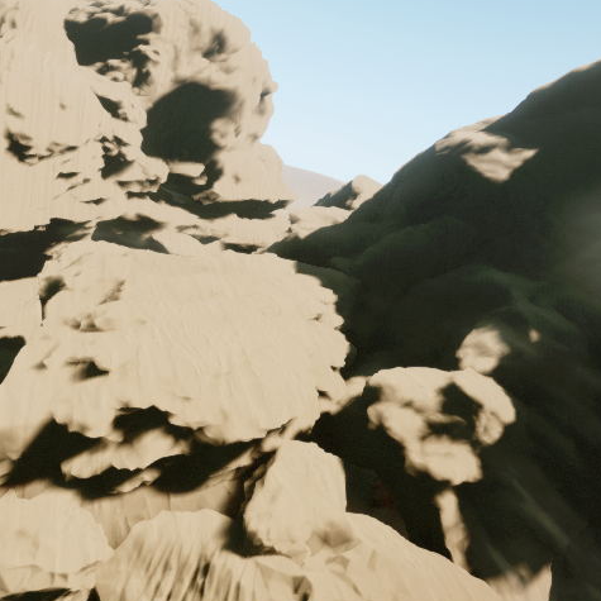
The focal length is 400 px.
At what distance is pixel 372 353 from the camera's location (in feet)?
125

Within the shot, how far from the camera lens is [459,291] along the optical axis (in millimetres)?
37483

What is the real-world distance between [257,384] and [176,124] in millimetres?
65570

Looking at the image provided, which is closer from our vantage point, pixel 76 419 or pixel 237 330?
pixel 76 419

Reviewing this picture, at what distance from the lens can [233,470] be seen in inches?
1010

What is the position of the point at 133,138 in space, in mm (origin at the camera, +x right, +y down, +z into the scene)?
(-27020, -26354, 64004)

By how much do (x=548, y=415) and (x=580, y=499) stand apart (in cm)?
504

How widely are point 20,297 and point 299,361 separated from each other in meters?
50.8

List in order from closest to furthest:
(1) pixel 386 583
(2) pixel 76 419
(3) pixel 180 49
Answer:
(1) pixel 386 583, (2) pixel 76 419, (3) pixel 180 49

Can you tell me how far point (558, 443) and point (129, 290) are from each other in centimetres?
3308

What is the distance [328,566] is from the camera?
20801mm

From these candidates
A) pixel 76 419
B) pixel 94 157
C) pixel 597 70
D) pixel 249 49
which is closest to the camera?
pixel 76 419

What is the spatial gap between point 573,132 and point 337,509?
141ft

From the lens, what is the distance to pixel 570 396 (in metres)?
29.2

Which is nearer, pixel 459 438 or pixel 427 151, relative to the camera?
pixel 459 438

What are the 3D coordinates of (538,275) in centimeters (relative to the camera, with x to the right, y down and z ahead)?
(2262, -252, 3831)

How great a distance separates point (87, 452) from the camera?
81.1 feet

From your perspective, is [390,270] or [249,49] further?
[249,49]

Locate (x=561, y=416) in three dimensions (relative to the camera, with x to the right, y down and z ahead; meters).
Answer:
(17.83, 7.86, 28.19)

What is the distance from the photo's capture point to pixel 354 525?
71.9 ft

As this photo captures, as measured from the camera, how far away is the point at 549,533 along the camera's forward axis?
956 inches

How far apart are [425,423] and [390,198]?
3685 centimetres

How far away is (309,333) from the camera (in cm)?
3221
